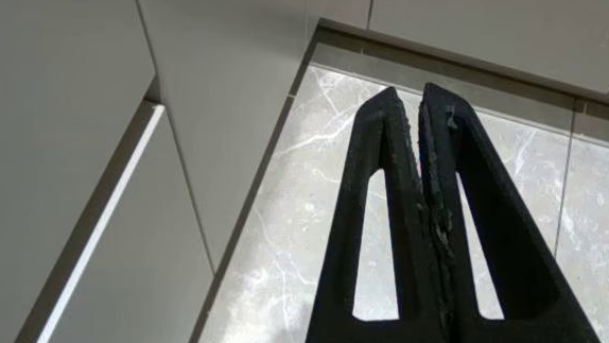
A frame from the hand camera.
The vector from the surface at (14,110) to the surface at (67,306) has a length of 14.9 cm.
The distance from the camera to the surface at (327,88) is 100.8 cm.
The surface at (328,69) lies at roughly 102.4 cm from the camera.
The segment joining the surface at (328,69) and the surface at (220,174) has a length of 41.7 cm.
